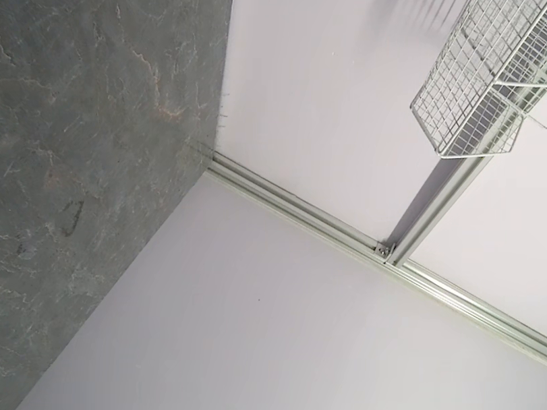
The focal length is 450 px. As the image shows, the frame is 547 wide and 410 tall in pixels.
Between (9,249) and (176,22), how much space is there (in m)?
0.253

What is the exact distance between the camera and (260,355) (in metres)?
0.793

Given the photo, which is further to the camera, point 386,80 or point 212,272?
point 212,272

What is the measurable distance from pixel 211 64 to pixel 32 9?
318 millimetres

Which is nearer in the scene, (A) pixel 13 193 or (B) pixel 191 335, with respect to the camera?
(A) pixel 13 193

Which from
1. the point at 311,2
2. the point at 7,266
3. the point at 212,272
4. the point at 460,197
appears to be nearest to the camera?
the point at 7,266

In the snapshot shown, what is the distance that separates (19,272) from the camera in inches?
19.92

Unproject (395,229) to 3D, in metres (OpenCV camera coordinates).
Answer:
(0.241, 0.045, 0.856)

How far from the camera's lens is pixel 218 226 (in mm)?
890

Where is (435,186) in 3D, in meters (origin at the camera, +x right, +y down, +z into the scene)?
(0.271, -0.030, 0.718)

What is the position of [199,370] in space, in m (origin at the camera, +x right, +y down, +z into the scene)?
(-0.103, 0.244, 0.769)

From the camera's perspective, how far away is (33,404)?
712mm

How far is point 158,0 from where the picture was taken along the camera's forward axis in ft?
1.581

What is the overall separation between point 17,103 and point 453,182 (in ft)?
1.727

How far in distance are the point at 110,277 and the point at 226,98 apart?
1.037ft

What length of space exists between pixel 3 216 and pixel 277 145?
18.70 inches

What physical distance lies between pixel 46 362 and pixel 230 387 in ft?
0.796

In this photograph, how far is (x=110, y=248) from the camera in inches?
26.68

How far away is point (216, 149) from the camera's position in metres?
0.941

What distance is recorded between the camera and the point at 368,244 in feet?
2.958

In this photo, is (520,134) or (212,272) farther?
(212,272)

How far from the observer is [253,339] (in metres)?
0.803

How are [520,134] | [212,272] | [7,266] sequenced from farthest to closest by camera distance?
[212,272] → [520,134] → [7,266]
